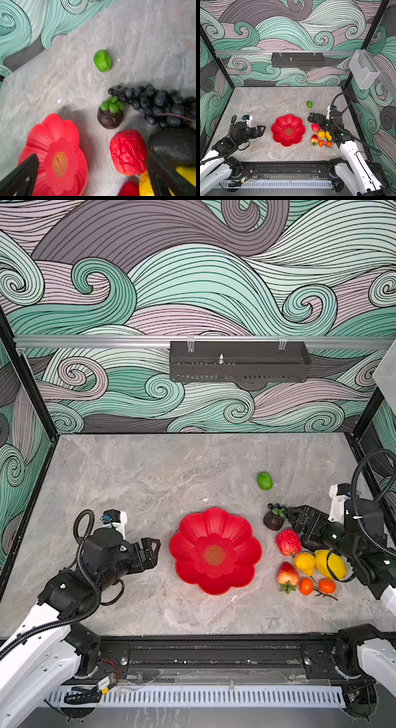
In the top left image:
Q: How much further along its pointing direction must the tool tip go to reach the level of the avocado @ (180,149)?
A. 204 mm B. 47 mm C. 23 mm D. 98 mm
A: B
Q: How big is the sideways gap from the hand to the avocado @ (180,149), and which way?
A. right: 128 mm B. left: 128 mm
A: A
